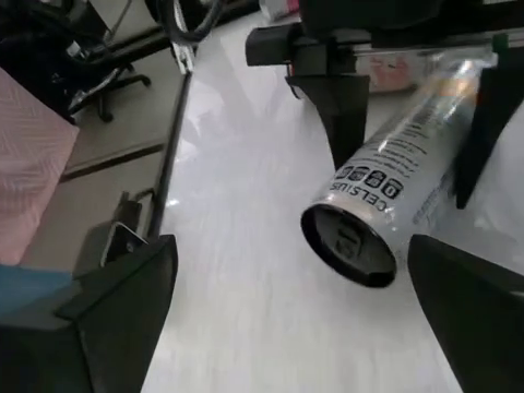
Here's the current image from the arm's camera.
To get my fingers lined up with the canned beverage @ 384,197, which way and how far do I move sideways? Round it. Answer: right 5 cm
Advance the TCP 10 cm along its approach direction: would it remain short of the canned beverage @ 384,197? Return a boolean. Answer: false
